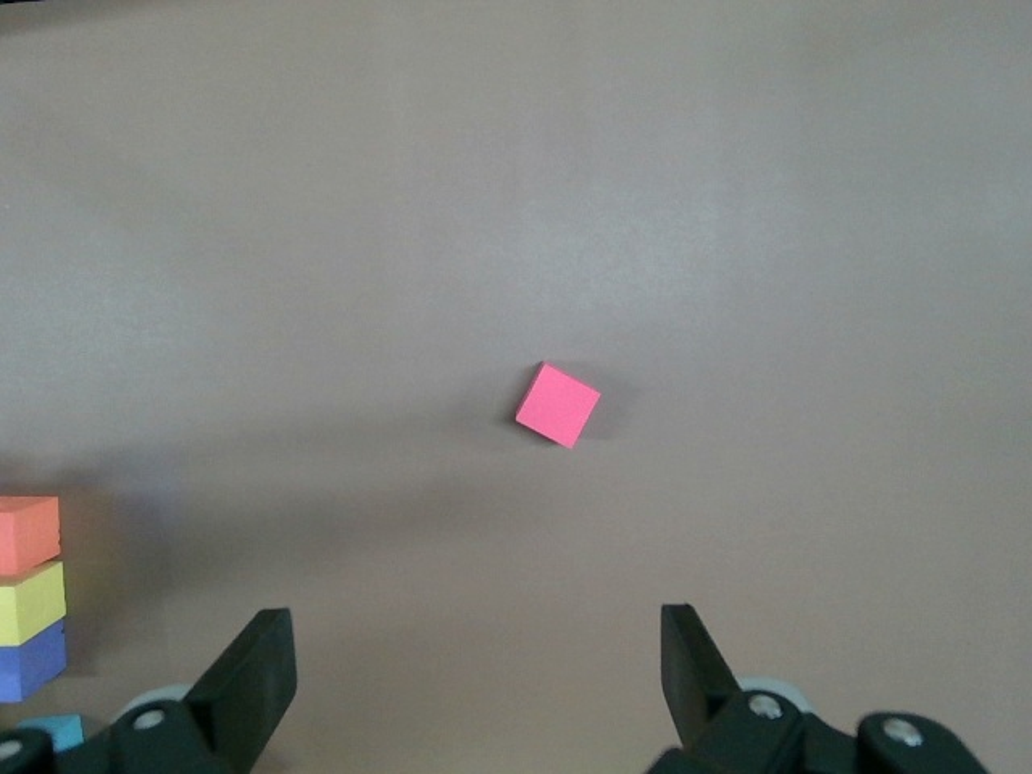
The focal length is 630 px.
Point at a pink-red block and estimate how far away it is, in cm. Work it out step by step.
Position in the image: (29, 524)
Opposite edges: (29, 497), (29, 568)
Apparent size = 568 − 497 = 71 px
Physical size ≈ 7.0 cm
Depth = focal length × physical size / apparent size = 630 × 7.0 / 71 = 62.1 cm
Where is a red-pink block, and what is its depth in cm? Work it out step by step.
Position in the image: (557, 407)
Opposite edges: (529, 391), (585, 420)
Apparent size = √((585 − 529)² + (420 − 391)²) = 63 px
Physical size ≈ 5.9 cm
Depth = focal length × physical size / apparent size = 630 × 5.9 / 63 = 59.0 cm
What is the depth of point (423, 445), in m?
0.644
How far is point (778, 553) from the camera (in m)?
0.658
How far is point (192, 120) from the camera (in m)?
0.611
